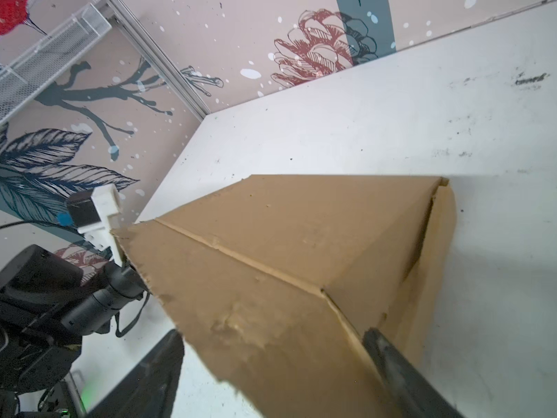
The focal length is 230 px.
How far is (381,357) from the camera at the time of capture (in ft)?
0.265

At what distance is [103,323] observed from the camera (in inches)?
12.04

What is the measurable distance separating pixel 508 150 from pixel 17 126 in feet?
2.899

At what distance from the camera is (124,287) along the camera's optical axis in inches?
11.73

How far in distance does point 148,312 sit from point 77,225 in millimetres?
222

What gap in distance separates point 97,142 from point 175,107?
26.6cm

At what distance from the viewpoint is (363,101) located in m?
0.411

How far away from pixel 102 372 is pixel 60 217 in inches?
15.54

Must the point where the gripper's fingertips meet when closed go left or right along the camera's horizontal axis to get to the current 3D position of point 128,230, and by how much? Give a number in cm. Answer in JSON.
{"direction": "left", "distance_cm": 15.8}

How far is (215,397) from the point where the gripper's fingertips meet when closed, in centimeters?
24.6

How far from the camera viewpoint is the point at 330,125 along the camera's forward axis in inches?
16.67

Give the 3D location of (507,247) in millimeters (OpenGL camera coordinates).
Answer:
(199, -31, -208)

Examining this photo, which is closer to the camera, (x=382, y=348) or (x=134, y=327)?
(x=382, y=348)

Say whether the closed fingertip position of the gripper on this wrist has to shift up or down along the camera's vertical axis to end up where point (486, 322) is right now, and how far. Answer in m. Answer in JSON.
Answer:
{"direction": "down", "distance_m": 0.035}

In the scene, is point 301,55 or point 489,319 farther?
point 301,55

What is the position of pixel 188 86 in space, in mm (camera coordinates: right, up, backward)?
(-305, 387, -781)

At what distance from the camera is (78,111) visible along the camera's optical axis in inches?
23.46

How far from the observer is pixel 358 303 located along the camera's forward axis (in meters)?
0.128

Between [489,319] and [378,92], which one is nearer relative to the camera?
[489,319]

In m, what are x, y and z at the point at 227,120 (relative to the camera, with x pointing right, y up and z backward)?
(-0.149, 0.244, -0.685)

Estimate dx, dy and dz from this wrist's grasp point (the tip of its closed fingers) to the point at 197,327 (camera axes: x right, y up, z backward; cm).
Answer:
(-3.1, 0.3, -0.3)

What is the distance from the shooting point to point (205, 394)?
281 millimetres

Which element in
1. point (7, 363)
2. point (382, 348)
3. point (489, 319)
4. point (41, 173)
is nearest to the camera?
point (382, 348)

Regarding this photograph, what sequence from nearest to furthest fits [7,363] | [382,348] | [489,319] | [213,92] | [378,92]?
[382,348]
[489,319]
[7,363]
[378,92]
[213,92]

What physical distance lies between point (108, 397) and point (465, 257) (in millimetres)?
269

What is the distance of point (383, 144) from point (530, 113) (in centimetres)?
14.7

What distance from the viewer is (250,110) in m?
0.639
